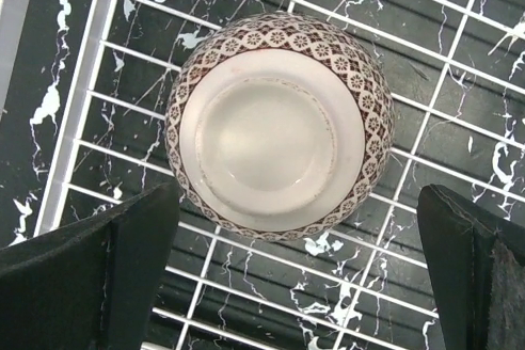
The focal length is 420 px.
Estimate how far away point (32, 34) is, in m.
0.252
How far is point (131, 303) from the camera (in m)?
0.109
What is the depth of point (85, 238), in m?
0.091
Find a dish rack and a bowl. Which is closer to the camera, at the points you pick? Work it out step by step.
Dish rack: at (328, 314), depth ≈ 28.5 cm
Bowl: at (281, 109), depth ≈ 15.5 cm
Depths: 15.5 < 28.5
Answer: bowl
